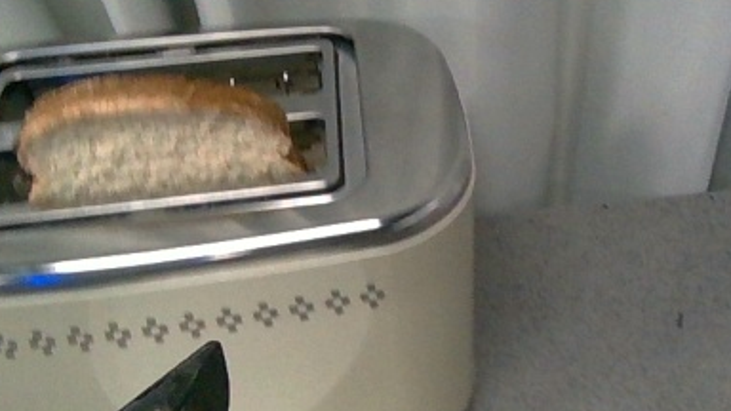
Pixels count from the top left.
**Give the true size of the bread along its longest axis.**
8.9 cm

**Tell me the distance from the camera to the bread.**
26.0 cm

